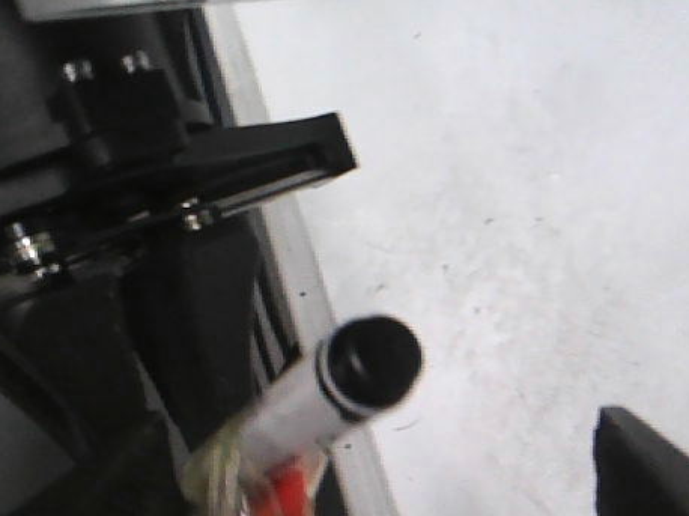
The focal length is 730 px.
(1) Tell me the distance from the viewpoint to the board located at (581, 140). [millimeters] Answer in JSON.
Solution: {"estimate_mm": 296}
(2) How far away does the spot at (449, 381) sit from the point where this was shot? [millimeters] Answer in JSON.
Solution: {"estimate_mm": 296}
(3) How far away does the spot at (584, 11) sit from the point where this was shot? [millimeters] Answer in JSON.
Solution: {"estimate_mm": 315}
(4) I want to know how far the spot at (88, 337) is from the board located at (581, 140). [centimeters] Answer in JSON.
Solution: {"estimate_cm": 21.7}
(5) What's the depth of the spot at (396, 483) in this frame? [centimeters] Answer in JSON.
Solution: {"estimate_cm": 29.4}
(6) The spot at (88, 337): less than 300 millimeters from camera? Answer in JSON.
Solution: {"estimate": true}
